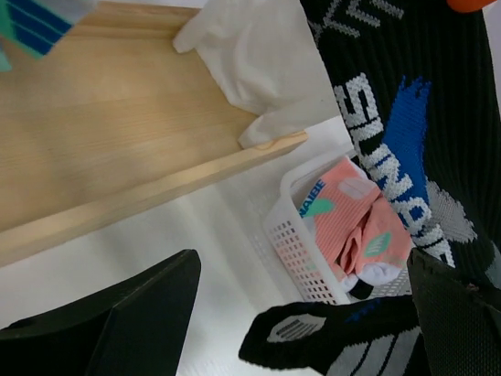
Does the black sock @ (407, 60) lie on the left-hand or right-hand side of the gripper?

right

The black sock @ (407, 60): how far in front of the fingers, along the direction the hand points, in centimeters?

3.3

distance from fingertips to the wooden base tray @ (119, 123), in centimeters?

36.3

